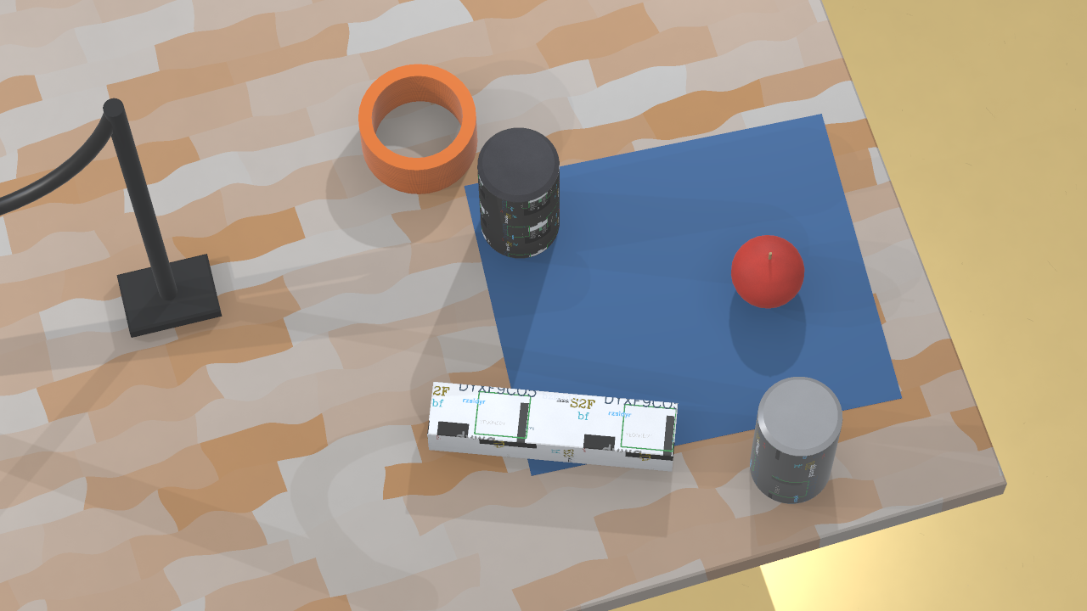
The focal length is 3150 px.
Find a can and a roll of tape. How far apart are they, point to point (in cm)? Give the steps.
Can: pixel (795, 440), depth ≈ 243.6 cm
Roll of tape: pixel (417, 90), depth ≈ 266.6 cm
Gap in the image plane ≈ 41.6 cm
Depth gap = 266.6 − 243.6 = 23.0 cm
Distance = √(gap in the image plane² + depth gap²) = √(41.6² + 23.0²) = 47.5 cm
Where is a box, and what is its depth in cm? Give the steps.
Position in the image: (552, 426)
Opposite edges: (429, 415), (674, 437)
Apparent span = √((674 − 429)² + (437 − 415)²) = 246 px
True span ≈ 19.7 cm
Distance from the camera = focal length × true span ÷ apparent span = 3150 × 19.7 ÷ 246 = 252.3 cm
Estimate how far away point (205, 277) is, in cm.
260.8
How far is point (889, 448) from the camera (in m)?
2.563
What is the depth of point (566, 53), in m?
2.703
